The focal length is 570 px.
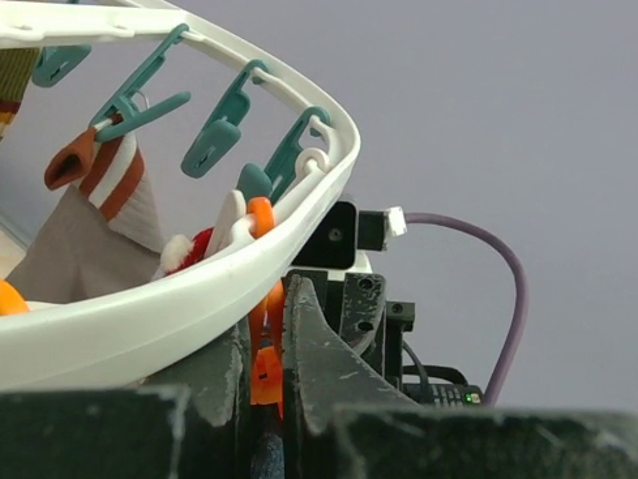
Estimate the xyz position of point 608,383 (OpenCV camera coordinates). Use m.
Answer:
(0.333, 0.165, 0.685)

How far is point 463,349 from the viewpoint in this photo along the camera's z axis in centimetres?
71.7

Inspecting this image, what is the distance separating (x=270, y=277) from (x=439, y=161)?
545 millimetres

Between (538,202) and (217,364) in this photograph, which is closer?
(217,364)

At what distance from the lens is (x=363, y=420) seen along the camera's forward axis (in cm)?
3.6

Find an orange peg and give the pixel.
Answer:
(269,364)

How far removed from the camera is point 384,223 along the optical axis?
0.34m

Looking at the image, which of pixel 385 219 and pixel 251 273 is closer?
pixel 251 273

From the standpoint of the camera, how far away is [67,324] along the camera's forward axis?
3.38 inches

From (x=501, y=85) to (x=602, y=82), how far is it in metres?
0.10

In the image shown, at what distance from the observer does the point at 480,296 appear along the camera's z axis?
688mm

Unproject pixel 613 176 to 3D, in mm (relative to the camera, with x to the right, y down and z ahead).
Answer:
(307, -66, 611)

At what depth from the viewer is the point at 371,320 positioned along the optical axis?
11.04 inches

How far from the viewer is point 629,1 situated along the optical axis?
557 mm

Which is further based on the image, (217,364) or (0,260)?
(0,260)

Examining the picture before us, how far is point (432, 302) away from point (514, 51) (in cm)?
30.1

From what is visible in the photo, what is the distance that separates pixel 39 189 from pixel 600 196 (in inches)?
28.78

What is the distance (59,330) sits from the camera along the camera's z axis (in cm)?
8.5
